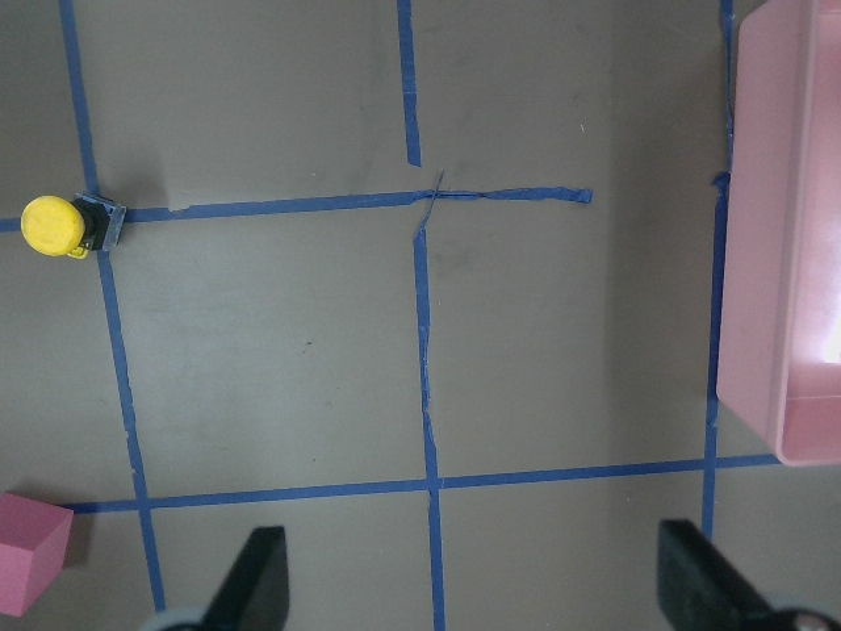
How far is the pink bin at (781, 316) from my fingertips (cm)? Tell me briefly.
approx 32.8cm

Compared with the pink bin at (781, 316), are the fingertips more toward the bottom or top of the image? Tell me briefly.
The fingertips are closer to the bottom edge than the pink bin at (781, 316).

